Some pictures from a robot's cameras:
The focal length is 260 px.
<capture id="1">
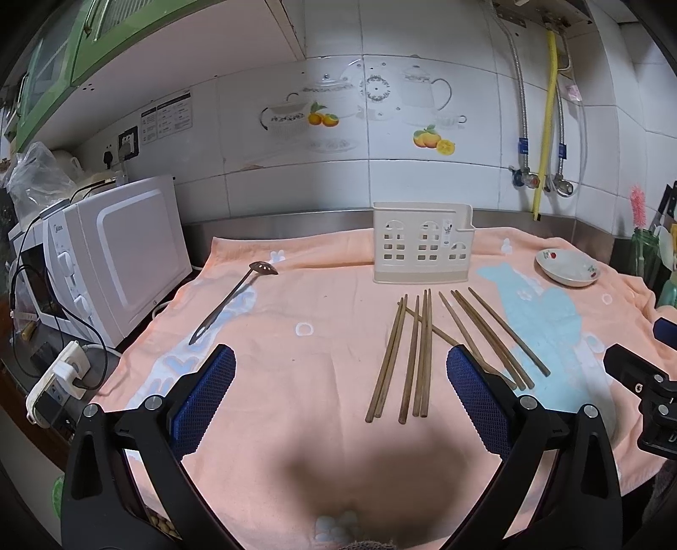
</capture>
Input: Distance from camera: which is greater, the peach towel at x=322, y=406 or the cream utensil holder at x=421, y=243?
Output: cream utensil holder
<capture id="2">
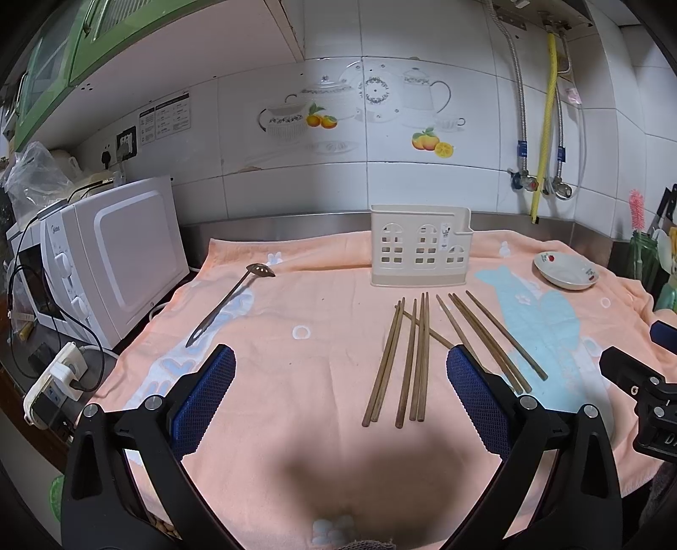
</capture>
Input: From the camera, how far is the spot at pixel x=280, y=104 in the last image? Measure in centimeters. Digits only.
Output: 46.4
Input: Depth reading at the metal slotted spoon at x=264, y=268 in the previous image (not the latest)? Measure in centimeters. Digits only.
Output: 51.5
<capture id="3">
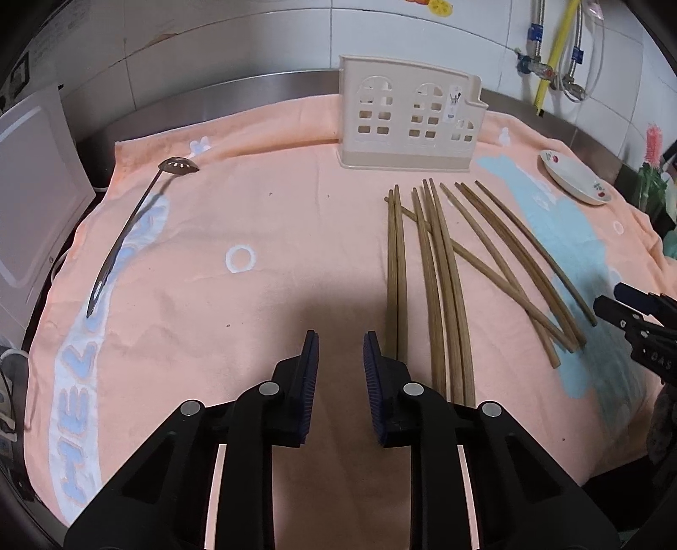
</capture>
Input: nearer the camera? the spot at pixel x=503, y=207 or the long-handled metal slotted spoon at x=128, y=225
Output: long-handled metal slotted spoon at x=128, y=225
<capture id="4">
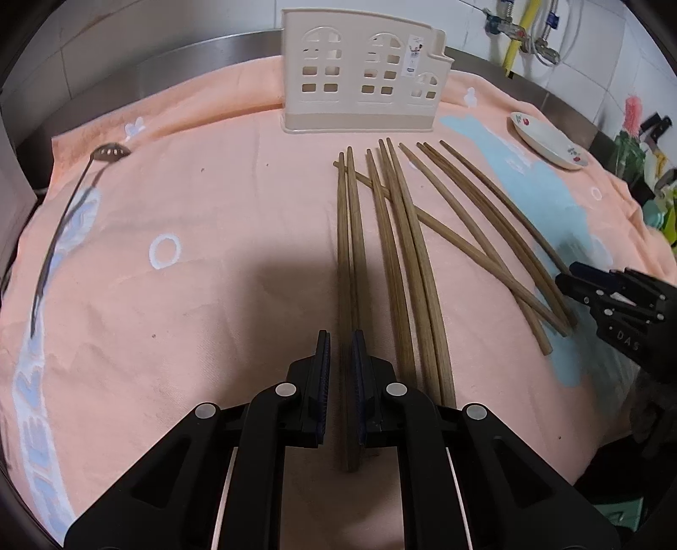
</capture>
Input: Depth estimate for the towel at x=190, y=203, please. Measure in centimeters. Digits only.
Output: 17.8
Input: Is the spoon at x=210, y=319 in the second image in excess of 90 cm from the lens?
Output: no
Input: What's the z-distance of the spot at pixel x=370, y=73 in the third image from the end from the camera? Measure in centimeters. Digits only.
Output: 43.3
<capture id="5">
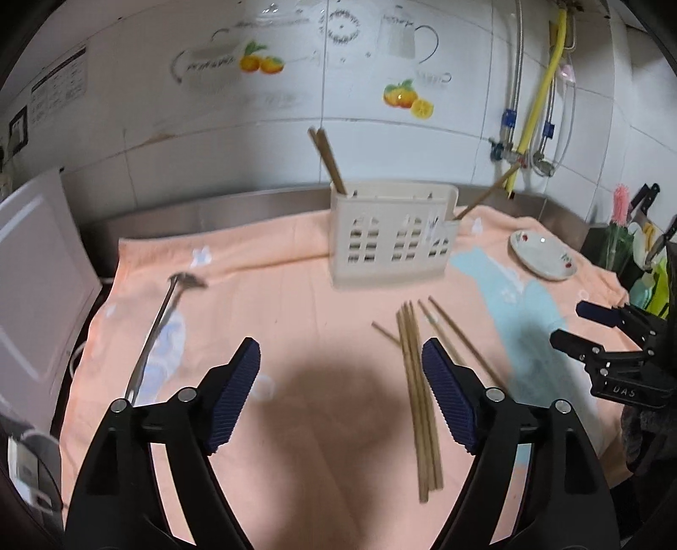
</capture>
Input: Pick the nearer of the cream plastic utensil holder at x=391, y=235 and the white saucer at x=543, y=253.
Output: cream plastic utensil holder
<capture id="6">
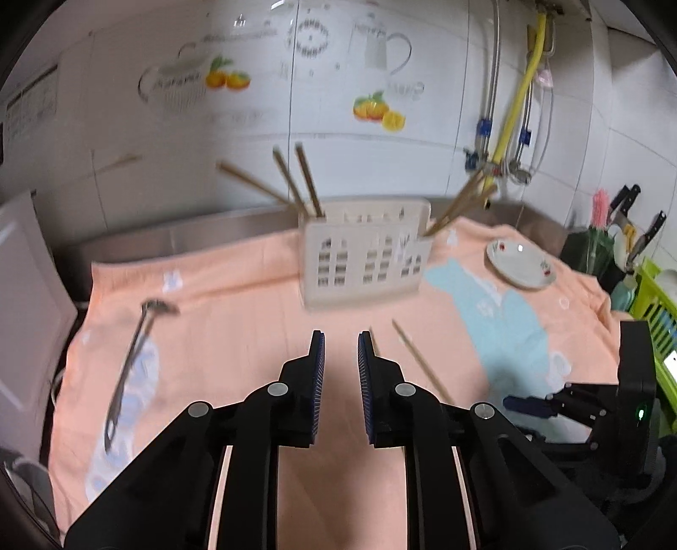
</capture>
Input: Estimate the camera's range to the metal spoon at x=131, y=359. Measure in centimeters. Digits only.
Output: 24.4
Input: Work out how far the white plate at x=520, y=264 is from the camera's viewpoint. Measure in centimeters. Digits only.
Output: 51.3
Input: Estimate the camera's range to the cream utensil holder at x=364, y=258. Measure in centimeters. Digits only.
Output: 33.6
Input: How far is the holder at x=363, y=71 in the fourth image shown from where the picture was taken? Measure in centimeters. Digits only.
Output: 20.4
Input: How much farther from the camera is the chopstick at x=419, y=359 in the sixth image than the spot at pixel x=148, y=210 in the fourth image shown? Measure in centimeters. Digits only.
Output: 14.2
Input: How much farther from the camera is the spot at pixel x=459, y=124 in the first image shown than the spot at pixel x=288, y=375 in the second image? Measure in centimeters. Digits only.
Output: 18.6
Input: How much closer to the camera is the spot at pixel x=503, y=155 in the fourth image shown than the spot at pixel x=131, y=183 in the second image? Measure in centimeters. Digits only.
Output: 4.9
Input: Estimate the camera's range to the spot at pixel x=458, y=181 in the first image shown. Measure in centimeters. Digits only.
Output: 53.4
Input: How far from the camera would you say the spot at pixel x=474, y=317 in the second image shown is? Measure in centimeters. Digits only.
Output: 36.9
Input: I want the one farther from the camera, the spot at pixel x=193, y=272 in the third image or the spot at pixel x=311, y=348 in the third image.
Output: spot at pixel x=193, y=272 in the third image
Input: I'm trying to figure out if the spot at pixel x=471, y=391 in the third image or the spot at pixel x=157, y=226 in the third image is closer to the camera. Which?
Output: spot at pixel x=471, y=391 in the third image
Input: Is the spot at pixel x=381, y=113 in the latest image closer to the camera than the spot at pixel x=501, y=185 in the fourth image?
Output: no
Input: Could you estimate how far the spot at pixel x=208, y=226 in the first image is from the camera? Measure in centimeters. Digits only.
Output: 56.1
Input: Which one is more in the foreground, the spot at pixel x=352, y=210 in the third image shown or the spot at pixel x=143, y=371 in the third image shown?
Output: spot at pixel x=143, y=371 in the third image shown
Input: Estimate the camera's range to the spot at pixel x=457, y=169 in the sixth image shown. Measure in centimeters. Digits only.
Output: 48.4
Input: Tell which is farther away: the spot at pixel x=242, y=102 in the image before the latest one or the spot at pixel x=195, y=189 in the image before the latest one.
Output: spot at pixel x=195, y=189 in the image before the latest one
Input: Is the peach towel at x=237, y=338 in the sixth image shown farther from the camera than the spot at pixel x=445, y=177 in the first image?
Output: no
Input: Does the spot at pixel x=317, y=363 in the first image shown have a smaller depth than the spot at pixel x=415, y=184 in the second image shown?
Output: yes
